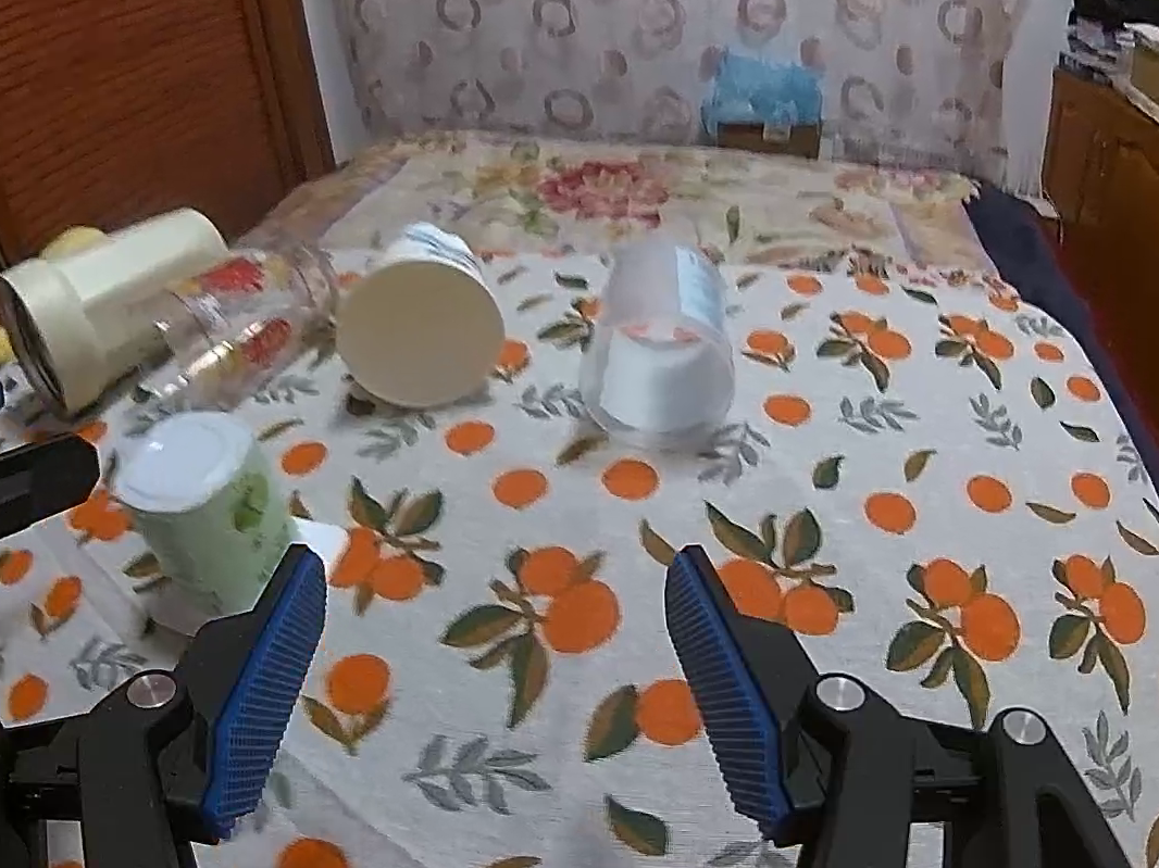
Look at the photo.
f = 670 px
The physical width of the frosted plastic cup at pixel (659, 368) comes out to 5.5 cm.
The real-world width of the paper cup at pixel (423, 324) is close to 6.9 cm.
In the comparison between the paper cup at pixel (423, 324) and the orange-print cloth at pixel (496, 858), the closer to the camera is the orange-print cloth.
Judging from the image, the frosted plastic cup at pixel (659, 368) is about 8.7 cm long.
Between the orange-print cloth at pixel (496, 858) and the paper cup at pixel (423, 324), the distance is 20.5 cm.
